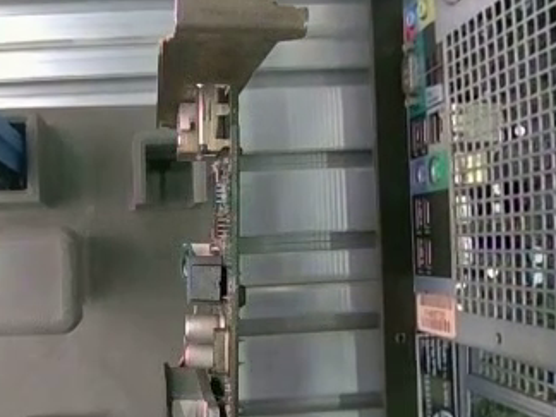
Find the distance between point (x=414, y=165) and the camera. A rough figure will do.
It's roughly 13 in from the lens.

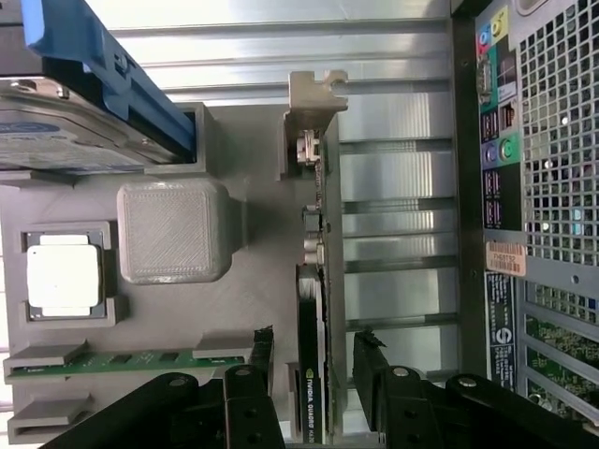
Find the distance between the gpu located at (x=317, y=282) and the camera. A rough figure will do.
It's roughly 7 in from the lens.

